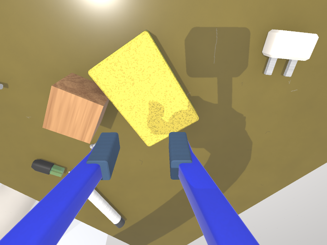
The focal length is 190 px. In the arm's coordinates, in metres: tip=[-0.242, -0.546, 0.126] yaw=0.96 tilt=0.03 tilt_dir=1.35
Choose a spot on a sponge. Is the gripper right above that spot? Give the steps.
Sponge: pixel (145, 89)
Spot straight below the gripper: (148, 90)
Error right in the image ≈ -0.003 m
Error up in the image ≈ 0.000 m
Image right, in the arm's axes = (cos(yaw), sin(yaw)) = (cos(0.96), sin(0.96)) = (0.574, 0.819)
Image up, in the arm's axes = (-sin(yaw), cos(yaw)) = (-0.819, 0.574)
Move = error right × image right + error up × image up = -0.003 × (0.574, 0.819) + 0.000 × (-0.819, 0.574) = (-0.002, -0.002) m
New position = tip + move = (-0.242, -0.546) + (-0.002, -0.002) = (-0.244, -0.548) m
Length of the move = √((-0.002)² + (-0.002)²) = 0.003 m
Lined up (within 0.02 m)? 0.003 < 0.02, so yes
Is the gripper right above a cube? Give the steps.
Cube: pixel (75, 108)
Spot straight below the gripper: (148, 90)
Error right in the image ≈ -0.066 m
Error up in the image ≈ -0.011 m
Image right, in the arm's axes = (cos(yaw), sin(yaw)) = (cos(0.96), sin(0.96)) = (0.574, 0.819)
Image up, in the arm's axes = (-sin(yaw), cos(yaw)) = (-0.819, 0.574)
Move = error right × image right + error up × image up = -0.066 × (0.574, 0.819) + (-0.011) × (-0.819, 0.574) = (-0.029, -0.060) m
New position = tip + move = (-0.242, -0.546) + (-0.029, -0.060) = (-0.271, -0.606) m
Length of the move = √((-0.029)² + (-0.060)²) = 0.067 m
Lined up (within 0.02 m)? 0.067 ≥ 0.02, so no
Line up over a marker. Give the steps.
Marker: pixel (106, 208)
Spot straight below the gripper: (148, 90)
Error right in the image ≈ -0.070 m
Error up in the image ≈ -0.193 m
Image right, in the arm's axes = (cos(yaw), sin(yaw)) = (cos(0.96), sin(0.96)) = (0.574, 0.819)
Image up, in the arm's axes = (-sin(yaw), cos(yaw)) = (-0.819, 0.574)
Move = error right × image right + error up × image up = -0.070 × (0.574, 0.819) + (-0.193) × (-0.819, 0.574) = (0.118, -0.168) m
New position = tip + move = (-0.242, -0.546) + (0.118, -0.168) = (-0.124, -0.714) m
Length of the move = √(0.118² + (-0.168)²) = 0.205 m
Lined up already (within 0.02 m)? 0.205 ≥ 0.02, so no
